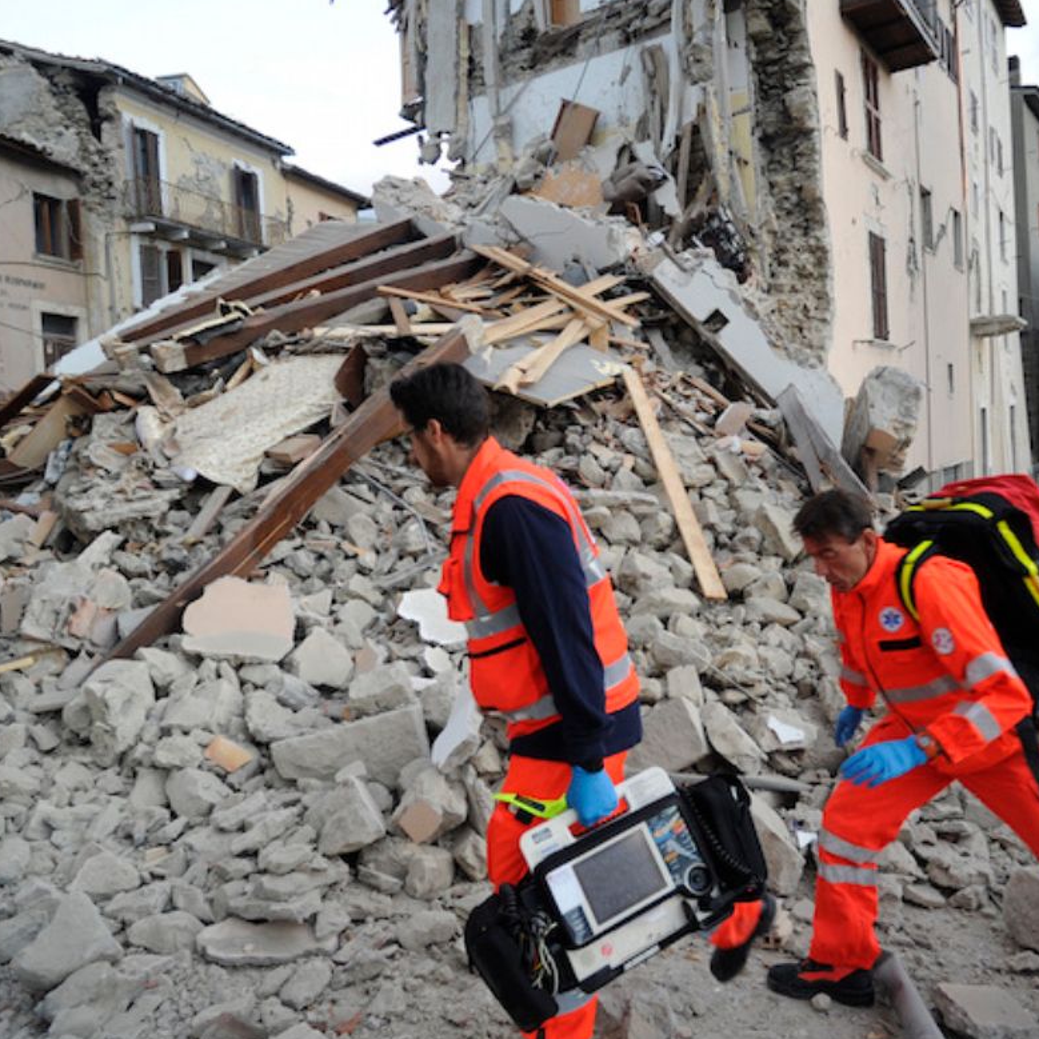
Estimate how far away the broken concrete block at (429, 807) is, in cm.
356.1
